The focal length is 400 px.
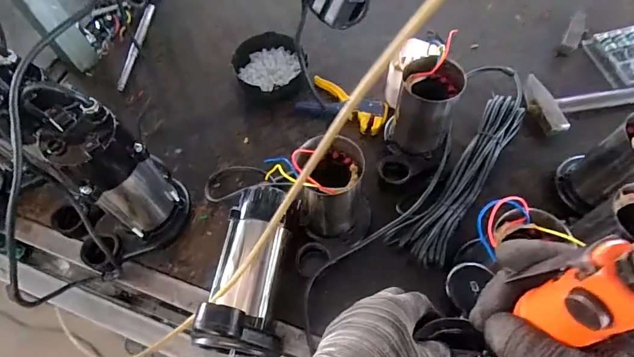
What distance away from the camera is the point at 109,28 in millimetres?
887

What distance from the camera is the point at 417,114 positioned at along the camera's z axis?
63.4 centimetres

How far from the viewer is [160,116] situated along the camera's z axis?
769 mm

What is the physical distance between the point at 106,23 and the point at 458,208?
2.741ft

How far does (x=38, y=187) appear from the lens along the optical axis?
682 mm

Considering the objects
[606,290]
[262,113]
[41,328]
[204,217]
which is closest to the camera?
[606,290]

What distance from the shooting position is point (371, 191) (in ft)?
2.18

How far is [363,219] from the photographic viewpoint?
642 millimetres

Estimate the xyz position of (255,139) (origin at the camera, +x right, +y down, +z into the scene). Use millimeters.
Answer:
(-118, -75, 764)

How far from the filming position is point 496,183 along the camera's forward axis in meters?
0.69

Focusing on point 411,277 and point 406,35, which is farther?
point 411,277

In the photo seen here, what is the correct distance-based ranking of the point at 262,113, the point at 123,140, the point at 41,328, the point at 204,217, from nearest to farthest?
the point at 123,140
the point at 204,217
the point at 262,113
the point at 41,328

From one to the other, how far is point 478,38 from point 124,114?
71.6 cm

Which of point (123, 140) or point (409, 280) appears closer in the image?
point (123, 140)

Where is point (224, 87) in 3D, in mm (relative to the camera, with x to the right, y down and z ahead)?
(-187, -184, 806)

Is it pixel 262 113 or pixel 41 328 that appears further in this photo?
pixel 41 328

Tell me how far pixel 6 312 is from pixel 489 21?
1973 millimetres

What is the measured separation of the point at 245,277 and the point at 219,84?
1.411ft

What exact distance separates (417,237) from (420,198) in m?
0.07

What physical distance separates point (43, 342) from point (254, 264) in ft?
5.52

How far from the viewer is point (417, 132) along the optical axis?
25.43 inches

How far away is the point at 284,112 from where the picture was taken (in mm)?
780

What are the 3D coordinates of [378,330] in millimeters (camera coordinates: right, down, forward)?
(50, 123, 324)
